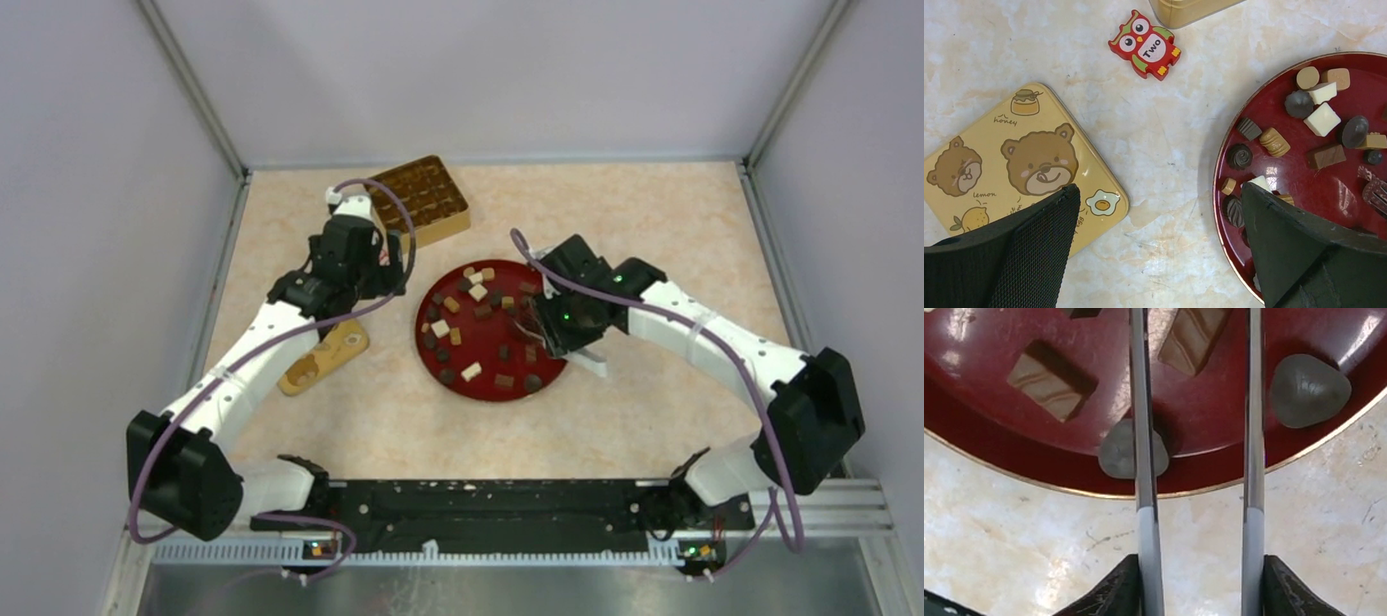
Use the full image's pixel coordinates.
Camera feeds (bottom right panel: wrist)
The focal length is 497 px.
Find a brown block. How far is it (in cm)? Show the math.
Position in the image: (1192, 326)
Edge pixels: (1176, 319), (1218, 337)
Span in the image = √((1218 − 1176)² + (337 − 319)²) = 46 px
True span ≈ 1.9 cm
Distance from the camera = focal length × true span / span in the image = 497 × 1.9 / 46 = 20.5 cm
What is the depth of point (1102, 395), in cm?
24.0
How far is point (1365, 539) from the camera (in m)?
0.267
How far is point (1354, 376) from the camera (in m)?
0.220
